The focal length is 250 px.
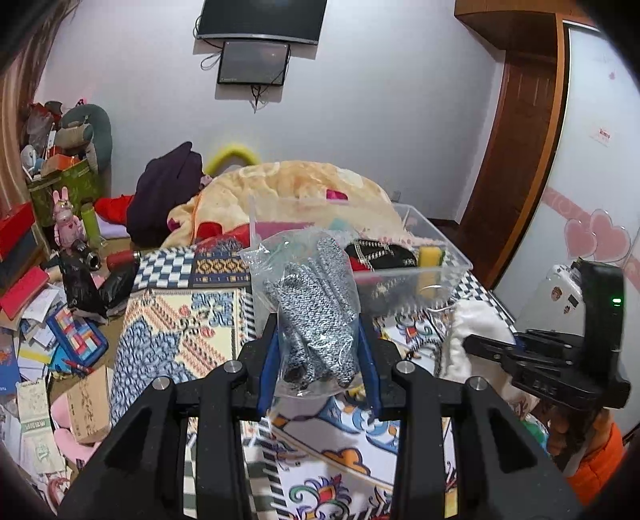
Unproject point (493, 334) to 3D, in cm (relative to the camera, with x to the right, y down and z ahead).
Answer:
(16.4, 7.2, 18.3)

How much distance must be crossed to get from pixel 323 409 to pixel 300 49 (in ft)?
5.56

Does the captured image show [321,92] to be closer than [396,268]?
No

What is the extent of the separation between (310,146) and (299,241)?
62.32 inches

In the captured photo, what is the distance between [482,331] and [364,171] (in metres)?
1.73

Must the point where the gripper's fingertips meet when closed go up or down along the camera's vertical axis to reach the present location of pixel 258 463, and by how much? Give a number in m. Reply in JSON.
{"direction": "down", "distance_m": 0.122}

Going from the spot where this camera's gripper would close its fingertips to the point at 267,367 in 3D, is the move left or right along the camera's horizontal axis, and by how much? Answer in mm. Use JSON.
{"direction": "left", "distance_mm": 19}

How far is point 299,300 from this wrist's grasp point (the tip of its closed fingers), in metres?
0.03

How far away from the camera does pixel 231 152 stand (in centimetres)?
138.8

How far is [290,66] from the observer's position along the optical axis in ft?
3.82

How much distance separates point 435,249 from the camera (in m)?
0.29

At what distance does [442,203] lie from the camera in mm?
2169

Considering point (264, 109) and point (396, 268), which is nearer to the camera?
point (396, 268)

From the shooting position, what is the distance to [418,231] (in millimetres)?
365

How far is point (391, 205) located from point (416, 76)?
5.621 ft

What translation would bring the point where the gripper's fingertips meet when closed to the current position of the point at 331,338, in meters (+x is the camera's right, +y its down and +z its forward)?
(0.005, 0.001, -0.024)

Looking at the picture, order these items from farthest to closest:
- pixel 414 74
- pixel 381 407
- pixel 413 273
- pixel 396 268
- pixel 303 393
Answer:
pixel 414 74
pixel 396 268
pixel 413 273
pixel 303 393
pixel 381 407

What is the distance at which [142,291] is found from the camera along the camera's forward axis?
0.810ft

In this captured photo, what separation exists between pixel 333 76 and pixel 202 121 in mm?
874

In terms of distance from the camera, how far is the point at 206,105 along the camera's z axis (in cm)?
117.1

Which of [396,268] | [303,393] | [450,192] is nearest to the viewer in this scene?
[303,393]

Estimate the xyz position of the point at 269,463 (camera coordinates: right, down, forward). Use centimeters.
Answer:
(-3.9, 15.7, 13.7)

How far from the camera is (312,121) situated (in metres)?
1.43

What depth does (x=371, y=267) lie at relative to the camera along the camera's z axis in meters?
0.29

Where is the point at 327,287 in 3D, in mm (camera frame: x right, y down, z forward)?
(3, 14, 122)

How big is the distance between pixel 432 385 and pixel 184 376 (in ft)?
0.69
